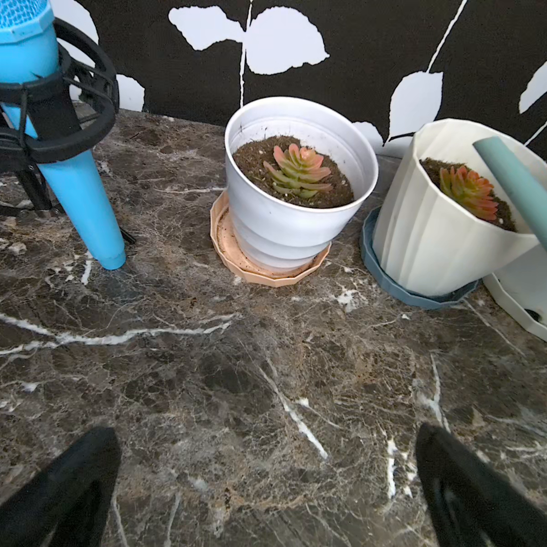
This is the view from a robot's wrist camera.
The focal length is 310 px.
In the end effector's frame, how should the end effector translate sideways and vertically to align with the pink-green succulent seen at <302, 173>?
3.2 cm to the right and 3.4 cm up
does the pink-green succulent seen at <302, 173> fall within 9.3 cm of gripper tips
no
